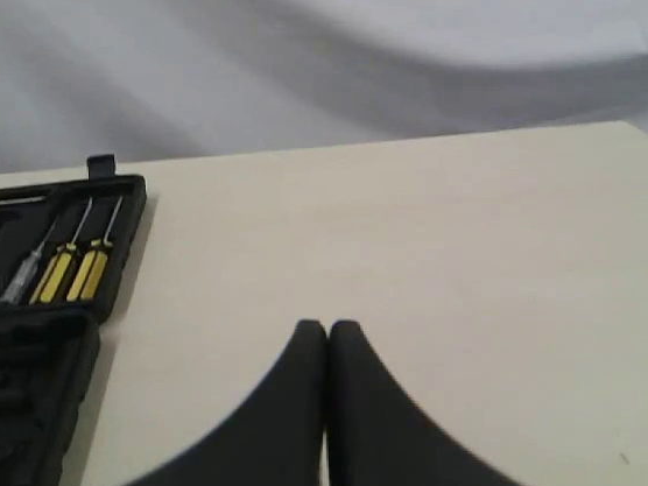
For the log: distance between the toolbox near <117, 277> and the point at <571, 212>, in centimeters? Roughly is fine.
approx. 41 centimeters
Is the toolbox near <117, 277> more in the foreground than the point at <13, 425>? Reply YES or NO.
NO
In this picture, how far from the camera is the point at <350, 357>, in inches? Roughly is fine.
approx. 4 inches
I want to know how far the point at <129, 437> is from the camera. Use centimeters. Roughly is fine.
approx. 35 centimeters
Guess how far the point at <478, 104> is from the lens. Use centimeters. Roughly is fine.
approx. 96 centimeters
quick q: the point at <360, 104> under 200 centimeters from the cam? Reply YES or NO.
YES
